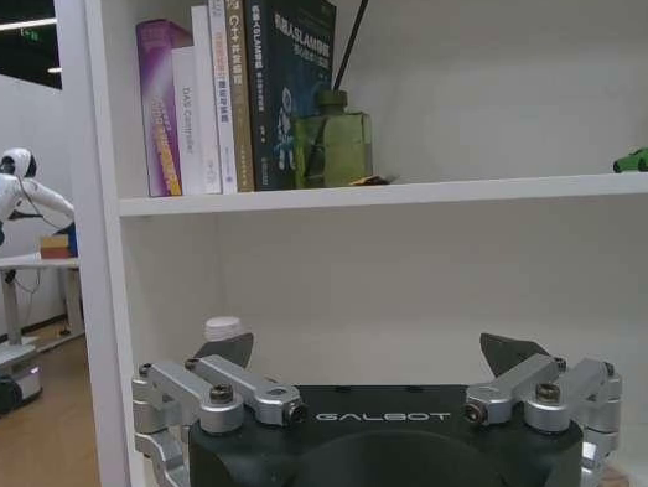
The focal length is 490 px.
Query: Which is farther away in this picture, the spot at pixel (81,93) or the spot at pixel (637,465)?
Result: spot at pixel (81,93)
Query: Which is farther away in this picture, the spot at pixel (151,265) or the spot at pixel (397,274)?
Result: spot at pixel (397,274)
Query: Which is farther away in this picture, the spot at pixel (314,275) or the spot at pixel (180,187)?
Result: spot at pixel (314,275)
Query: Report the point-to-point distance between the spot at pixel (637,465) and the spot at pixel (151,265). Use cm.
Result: 62.4
